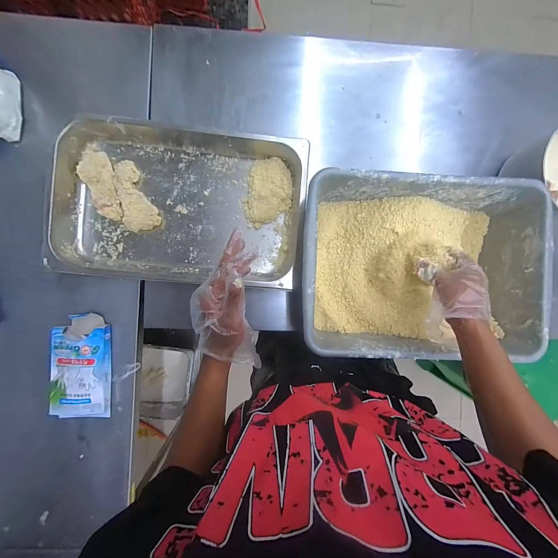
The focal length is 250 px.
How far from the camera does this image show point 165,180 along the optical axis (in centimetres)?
58.9

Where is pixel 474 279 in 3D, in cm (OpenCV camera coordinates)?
(31.1, 0.0, 40.3)

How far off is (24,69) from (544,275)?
117.7 cm

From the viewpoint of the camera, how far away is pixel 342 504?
208 mm

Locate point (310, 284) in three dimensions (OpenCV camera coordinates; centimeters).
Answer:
(5.6, 1.0, 45.2)

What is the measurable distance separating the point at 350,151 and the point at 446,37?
4.690 ft

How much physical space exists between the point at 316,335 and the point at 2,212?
3.353 feet

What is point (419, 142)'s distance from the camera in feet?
2.203

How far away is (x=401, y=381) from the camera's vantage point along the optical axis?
1.586ft

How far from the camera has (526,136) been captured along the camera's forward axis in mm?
634

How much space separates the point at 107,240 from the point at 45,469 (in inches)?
21.32

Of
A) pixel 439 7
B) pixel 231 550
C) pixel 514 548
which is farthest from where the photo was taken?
pixel 439 7

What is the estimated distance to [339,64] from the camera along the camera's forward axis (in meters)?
0.623

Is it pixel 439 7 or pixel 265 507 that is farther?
pixel 439 7

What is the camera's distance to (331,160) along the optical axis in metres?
0.711

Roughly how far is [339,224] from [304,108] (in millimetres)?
332

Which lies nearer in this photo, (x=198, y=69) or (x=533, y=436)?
(x=533, y=436)

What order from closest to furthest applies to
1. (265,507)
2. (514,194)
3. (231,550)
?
1. (265,507)
2. (231,550)
3. (514,194)

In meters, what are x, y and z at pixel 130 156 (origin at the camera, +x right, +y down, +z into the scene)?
(-0.340, -0.282, 0.581)

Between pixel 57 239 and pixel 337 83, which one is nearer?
pixel 57 239

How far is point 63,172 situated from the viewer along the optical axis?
21.08 inches

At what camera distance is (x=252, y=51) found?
1.986 ft

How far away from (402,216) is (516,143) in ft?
1.341
